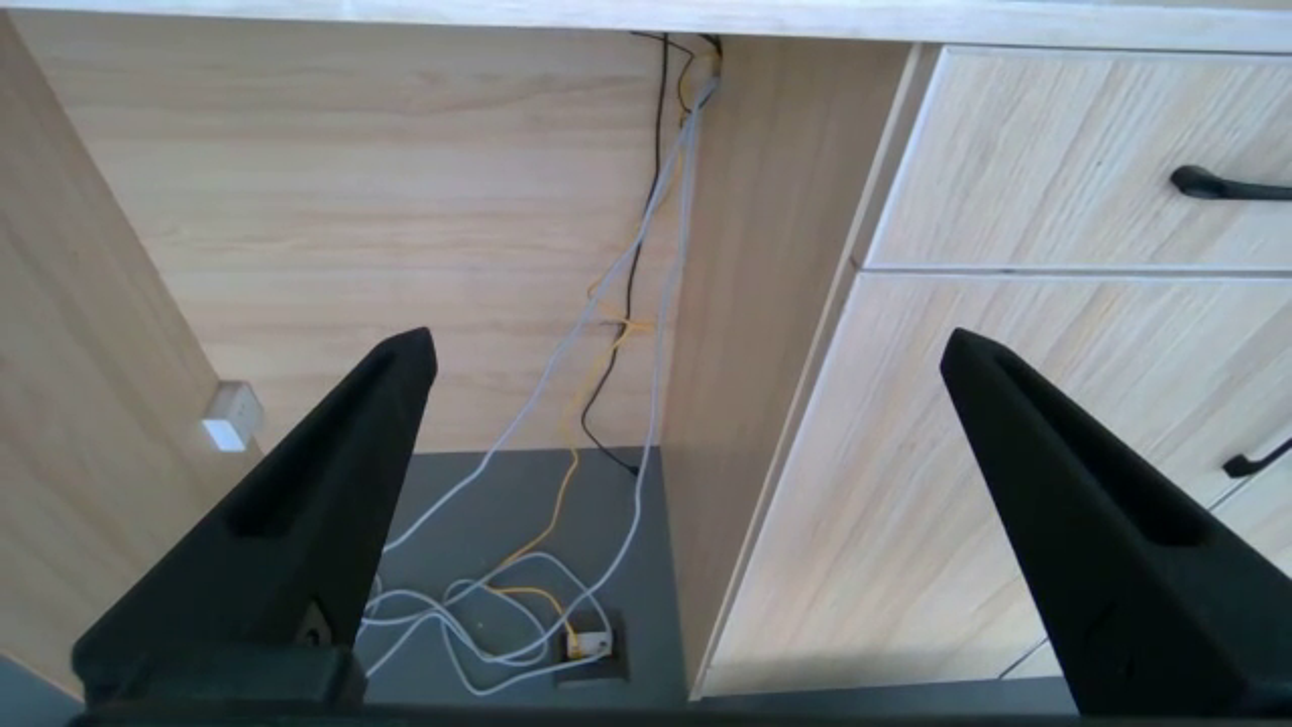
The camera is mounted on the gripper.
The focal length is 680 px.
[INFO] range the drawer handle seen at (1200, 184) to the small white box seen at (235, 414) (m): 1.166
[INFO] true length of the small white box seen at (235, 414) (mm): 107
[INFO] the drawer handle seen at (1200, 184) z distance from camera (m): 0.358
